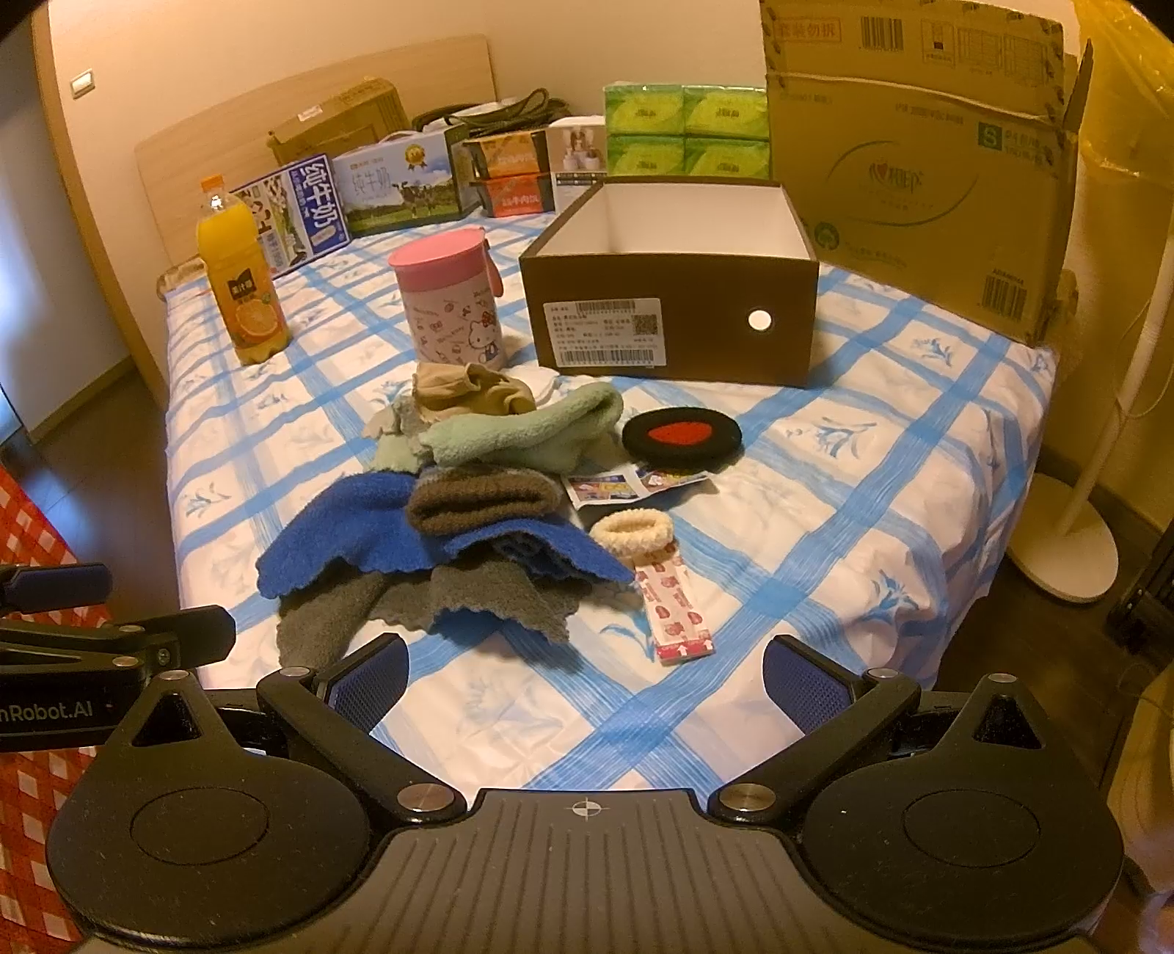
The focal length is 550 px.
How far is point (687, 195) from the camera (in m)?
0.641
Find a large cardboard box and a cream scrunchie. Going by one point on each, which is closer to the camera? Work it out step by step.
Large cardboard box: pixel (690, 279), depth ~ 40.4 cm
Cream scrunchie: pixel (629, 534), depth ~ 32.5 cm
Comparison: 32.5 < 40.4
Answer: cream scrunchie
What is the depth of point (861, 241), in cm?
58.8
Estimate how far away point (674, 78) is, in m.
1.152
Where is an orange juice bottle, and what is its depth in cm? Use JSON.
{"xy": [226, 233], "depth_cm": 52.9}
